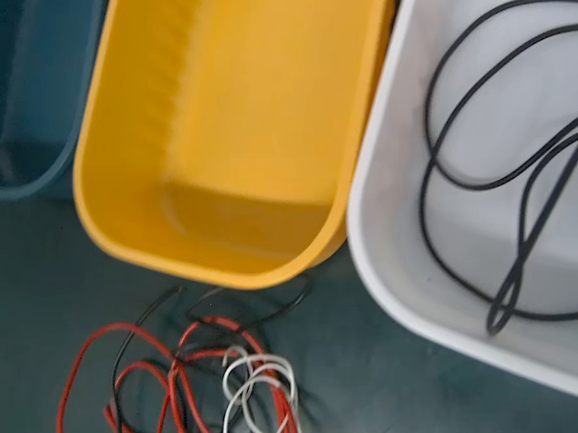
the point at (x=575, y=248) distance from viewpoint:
216 millimetres
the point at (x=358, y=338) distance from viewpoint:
249 millimetres
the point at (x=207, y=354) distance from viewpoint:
278 millimetres
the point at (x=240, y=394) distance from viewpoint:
268 millimetres
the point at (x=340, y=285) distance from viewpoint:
258 millimetres
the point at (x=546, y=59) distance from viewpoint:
235 millimetres
